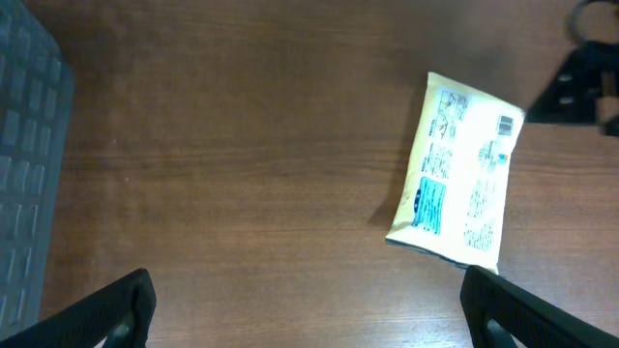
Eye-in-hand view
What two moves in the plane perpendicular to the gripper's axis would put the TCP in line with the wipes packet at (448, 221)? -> 16 centimetres to the right, then 14 centimetres down
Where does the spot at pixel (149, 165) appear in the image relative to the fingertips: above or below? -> above
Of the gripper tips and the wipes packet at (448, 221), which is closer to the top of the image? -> the wipes packet at (448, 221)
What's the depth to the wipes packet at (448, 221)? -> 37 centimetres
